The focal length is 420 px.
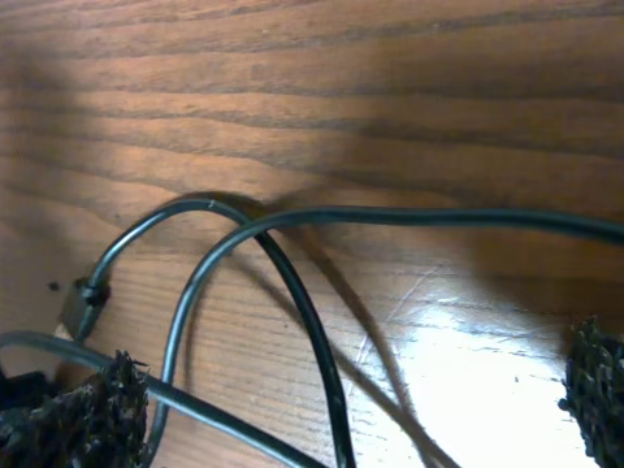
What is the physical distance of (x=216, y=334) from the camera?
15.6 cm

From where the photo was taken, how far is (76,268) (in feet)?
0.64

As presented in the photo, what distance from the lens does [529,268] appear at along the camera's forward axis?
0.10 meters

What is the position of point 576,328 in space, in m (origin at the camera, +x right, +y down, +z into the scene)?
(0.063, 0.023, 0.096)

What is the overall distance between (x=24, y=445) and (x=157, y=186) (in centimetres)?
10.7

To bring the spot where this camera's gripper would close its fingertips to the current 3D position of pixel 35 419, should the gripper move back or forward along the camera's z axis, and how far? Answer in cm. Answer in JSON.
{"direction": "back", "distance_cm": 2.3}

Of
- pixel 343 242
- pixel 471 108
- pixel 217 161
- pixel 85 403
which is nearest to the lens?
pixel 85 403

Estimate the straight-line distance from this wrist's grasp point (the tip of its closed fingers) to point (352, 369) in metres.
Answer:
0.04

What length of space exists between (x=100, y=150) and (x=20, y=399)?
0.394ft

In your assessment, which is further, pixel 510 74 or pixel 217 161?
pixel 217 161

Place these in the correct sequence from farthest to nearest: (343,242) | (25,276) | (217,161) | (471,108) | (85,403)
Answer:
(25,276) > (217,161) > (343,242) > (471,108) > (85,403)

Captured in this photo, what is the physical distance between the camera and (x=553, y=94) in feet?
0.31

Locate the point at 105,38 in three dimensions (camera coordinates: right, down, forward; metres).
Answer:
(-0.079, -0.075, 0.167)

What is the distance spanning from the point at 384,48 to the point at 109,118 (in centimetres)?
11.5

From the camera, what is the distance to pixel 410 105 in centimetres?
11.0

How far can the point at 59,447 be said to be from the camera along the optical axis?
7.5 centimetres

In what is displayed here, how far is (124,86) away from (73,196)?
0.184 feet

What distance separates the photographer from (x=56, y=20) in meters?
0.18

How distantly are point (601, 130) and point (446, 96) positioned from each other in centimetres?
3.6

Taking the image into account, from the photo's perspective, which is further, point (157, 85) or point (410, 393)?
point (157, 85)

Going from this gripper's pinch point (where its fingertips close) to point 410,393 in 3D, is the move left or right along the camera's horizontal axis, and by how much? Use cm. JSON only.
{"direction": "right", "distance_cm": 2.2}

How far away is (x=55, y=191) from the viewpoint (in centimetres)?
19.4

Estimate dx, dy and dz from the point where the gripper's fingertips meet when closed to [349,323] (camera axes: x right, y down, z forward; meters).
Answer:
(0.005, -0.007, 0.033)

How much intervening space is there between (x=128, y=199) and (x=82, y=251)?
0.129 feet

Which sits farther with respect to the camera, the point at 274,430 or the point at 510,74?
the point at 274,430

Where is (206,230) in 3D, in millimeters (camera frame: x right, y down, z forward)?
(-37, -1, 152)

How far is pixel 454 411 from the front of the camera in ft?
0.37
